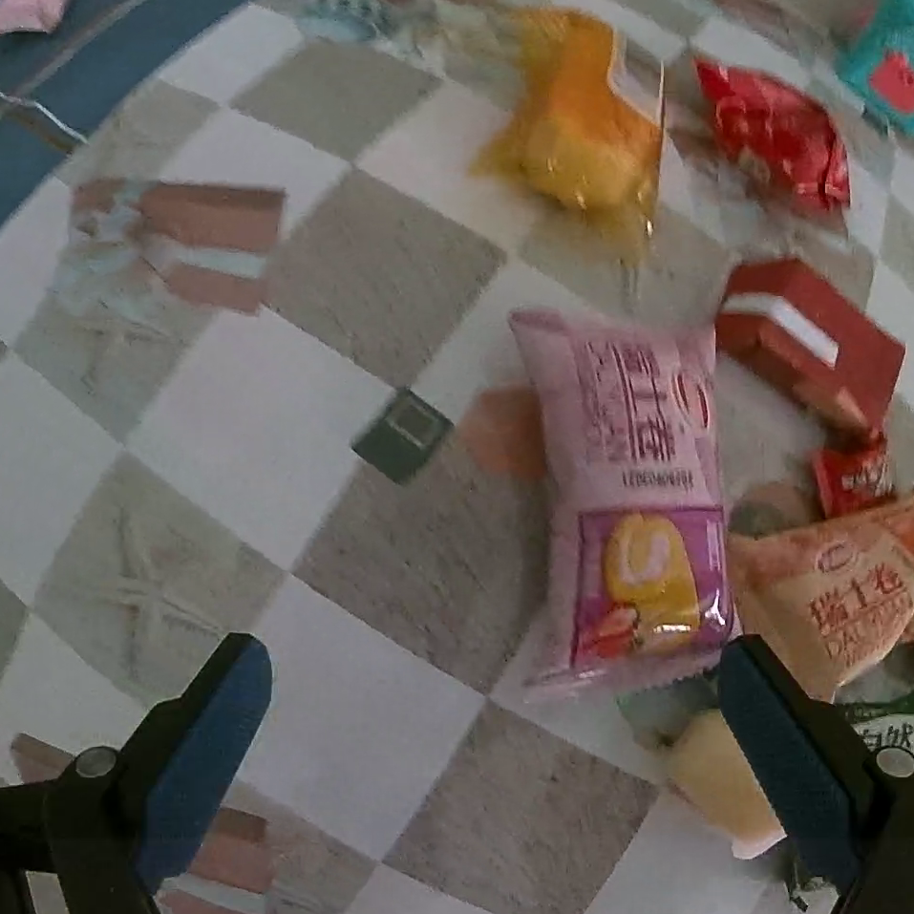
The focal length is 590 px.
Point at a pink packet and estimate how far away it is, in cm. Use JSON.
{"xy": [627, 510], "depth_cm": 13.4}
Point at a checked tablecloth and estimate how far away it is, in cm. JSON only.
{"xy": [398, 253], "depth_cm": 17.6}
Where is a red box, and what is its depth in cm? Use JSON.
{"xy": [809, 348], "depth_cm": 16.8}
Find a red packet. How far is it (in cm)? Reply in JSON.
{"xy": [770, 127], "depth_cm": 18.7}
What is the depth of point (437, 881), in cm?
14.3
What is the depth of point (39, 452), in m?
0.14
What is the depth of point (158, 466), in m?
0.15
